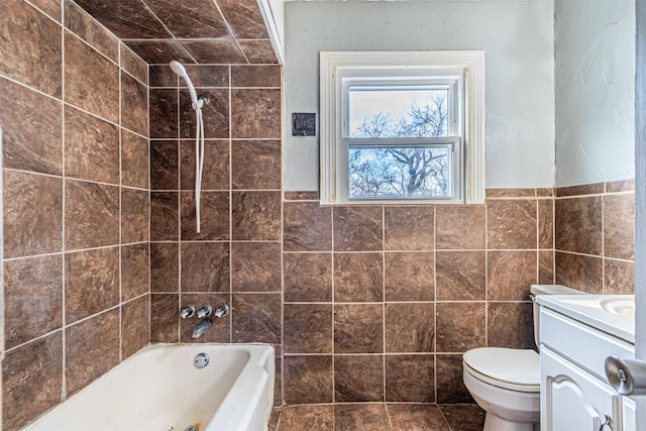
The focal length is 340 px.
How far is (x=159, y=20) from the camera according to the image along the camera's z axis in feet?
4.54

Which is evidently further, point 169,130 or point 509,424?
point 169,130

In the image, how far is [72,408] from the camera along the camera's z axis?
1.21m

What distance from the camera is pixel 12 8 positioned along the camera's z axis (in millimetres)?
1020

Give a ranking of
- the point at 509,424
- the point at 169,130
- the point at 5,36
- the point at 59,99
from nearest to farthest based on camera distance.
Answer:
1. the point at 5,36
2. the point at 59,99
3. the point at 509,424
4. the point at 169,130

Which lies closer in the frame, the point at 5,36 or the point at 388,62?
the point at 5,36

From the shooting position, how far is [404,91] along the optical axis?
192cm

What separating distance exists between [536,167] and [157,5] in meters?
1.96

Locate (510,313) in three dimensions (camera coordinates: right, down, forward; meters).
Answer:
(1.02, 0.53, 1.83)

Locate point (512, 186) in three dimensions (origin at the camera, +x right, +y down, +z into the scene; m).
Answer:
(1.04, -0.16, 1.84)

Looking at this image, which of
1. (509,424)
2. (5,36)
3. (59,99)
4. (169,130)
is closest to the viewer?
(5,36)

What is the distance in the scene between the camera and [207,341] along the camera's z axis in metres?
1.81

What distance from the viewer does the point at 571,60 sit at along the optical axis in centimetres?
171

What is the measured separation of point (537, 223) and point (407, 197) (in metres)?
0.71

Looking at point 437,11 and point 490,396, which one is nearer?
point 490,396

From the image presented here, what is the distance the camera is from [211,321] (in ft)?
5.91

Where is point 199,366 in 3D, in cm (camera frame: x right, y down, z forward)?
(-63, 77, 170)

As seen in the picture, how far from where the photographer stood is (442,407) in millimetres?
1805

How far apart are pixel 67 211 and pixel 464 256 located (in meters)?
1.84

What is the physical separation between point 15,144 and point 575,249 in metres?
2.34

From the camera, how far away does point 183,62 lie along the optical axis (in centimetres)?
177

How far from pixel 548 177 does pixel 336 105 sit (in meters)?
1.23

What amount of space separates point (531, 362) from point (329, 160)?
137 centimetres
